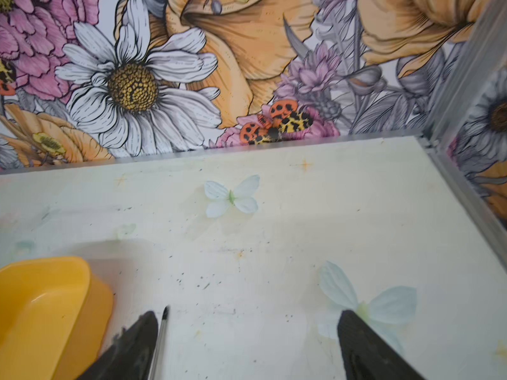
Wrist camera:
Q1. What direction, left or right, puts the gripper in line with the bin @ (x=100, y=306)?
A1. left

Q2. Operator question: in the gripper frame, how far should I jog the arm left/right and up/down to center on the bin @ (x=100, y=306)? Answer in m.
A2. left: 0.173 metres, down: 0.132 metres

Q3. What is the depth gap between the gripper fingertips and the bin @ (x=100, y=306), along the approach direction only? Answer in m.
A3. approx. 0.110 metres

